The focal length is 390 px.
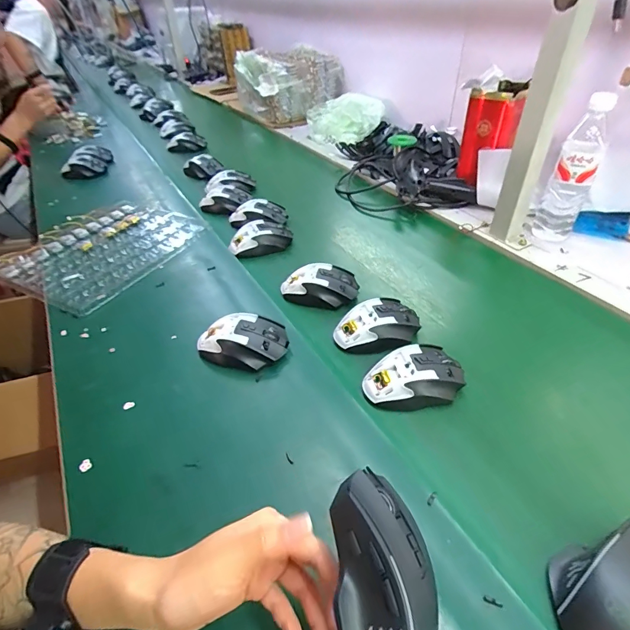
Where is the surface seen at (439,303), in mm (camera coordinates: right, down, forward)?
(185, -17, 577)

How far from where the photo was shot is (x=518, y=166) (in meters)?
0.619

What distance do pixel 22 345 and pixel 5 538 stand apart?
1.170 m

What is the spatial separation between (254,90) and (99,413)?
1205 mm

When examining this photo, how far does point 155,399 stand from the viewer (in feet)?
1.484

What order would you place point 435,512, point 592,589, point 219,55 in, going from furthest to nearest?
1. point 219,55
2. point 435,512
3. point 592,589

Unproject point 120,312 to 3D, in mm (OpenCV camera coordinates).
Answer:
(-290, -3, 579)

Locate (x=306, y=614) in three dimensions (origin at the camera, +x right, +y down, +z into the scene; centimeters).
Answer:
(-0.5, 19.7, 25.5)

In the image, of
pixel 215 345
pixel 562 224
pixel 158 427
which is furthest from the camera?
pixel 562 224

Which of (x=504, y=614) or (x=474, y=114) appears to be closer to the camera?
(x=504, y=614)

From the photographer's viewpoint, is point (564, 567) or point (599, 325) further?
point (599, 325)

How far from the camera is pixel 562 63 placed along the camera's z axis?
51.5 centimetres

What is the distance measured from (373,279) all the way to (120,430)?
1.366 ft

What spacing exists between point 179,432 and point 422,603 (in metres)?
0.292

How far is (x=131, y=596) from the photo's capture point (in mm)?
231

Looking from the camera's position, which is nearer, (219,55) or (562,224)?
(562,224)

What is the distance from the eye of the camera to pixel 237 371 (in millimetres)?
482

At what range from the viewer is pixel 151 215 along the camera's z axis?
2.674 feet

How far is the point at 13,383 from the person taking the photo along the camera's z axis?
0.930 m

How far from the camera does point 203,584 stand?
0.716ft

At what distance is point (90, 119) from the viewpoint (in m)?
1.385

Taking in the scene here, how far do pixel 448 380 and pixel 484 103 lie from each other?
58.4 cm

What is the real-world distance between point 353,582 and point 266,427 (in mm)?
217
